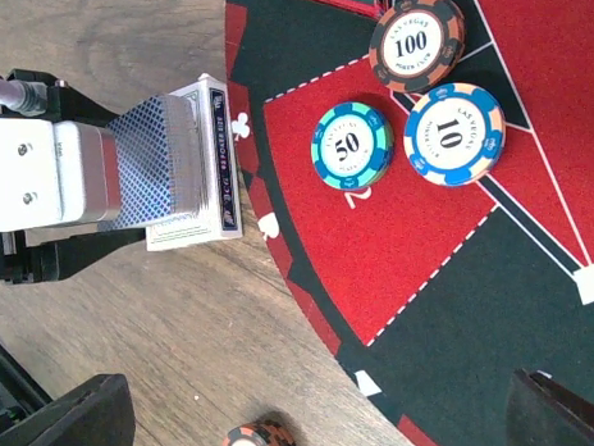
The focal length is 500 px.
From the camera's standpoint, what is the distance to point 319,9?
250 mm

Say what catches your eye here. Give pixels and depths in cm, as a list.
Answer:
- brown chip (416,41): 20.4 cm

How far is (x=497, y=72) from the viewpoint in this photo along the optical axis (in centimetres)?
19.8

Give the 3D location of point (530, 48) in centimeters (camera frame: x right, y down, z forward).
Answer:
(9.1, -6.8, 19.0)

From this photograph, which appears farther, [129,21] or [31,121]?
[129,21]

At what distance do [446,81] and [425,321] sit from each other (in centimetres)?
10.3

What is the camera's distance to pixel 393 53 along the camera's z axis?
0.691 ft

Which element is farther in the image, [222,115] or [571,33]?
[222,115]

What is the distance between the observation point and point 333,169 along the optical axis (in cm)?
23.2

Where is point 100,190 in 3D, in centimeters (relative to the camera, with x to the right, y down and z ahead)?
(-8.3, -1.4, 21.3)

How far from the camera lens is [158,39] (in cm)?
33.2

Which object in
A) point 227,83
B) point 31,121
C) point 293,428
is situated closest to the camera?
point 31,121

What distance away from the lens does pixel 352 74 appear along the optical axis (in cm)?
23.8

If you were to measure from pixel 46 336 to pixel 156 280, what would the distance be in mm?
155

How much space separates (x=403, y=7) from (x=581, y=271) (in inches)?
4.99

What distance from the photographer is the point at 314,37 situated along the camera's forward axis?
252mm

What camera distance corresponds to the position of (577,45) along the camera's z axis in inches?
7.08

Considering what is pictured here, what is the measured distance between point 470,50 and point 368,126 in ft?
0.171
